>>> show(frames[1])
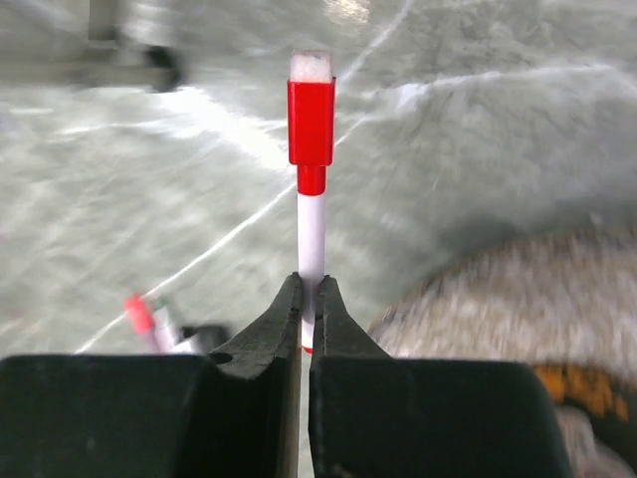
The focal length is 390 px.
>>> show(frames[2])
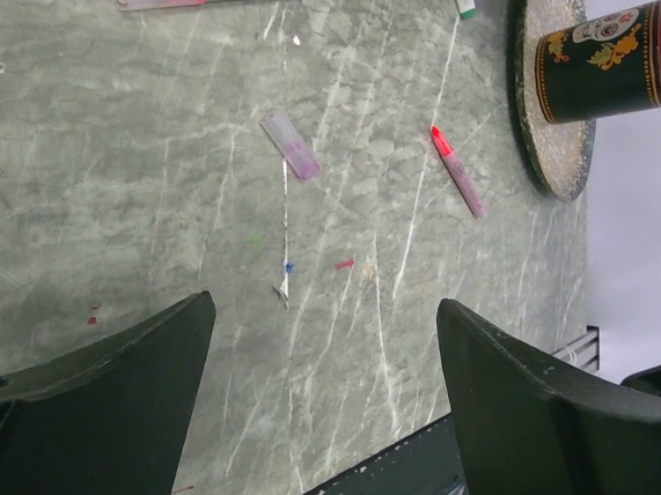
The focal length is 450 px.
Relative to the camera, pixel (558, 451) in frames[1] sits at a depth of 3.0 cm.
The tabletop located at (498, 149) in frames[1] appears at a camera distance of 17.6 cm.
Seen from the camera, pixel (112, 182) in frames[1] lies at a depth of 24.2 cm.
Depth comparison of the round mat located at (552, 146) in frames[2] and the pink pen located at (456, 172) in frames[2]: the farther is the round mat.
